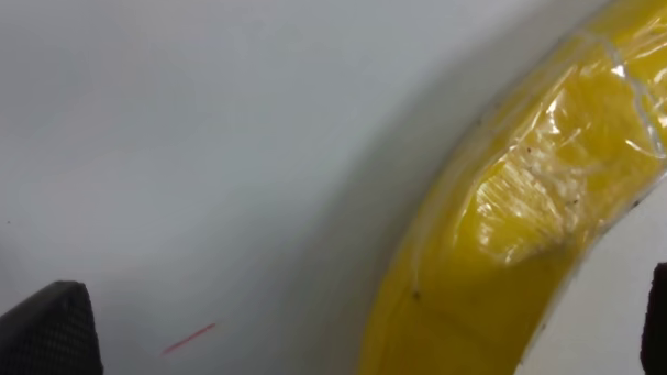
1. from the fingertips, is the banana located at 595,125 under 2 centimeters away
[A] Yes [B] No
[B] No
